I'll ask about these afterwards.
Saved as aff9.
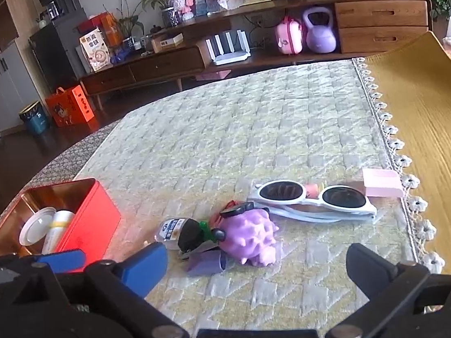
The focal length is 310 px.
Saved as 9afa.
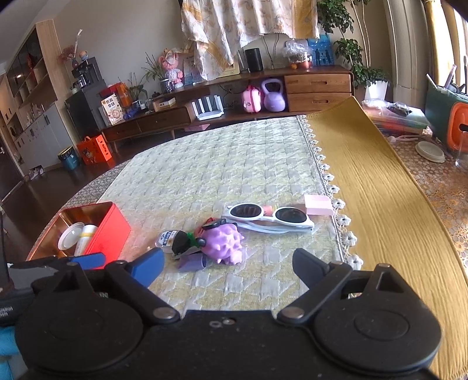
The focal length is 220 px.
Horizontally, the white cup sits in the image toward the left.
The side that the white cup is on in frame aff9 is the left.
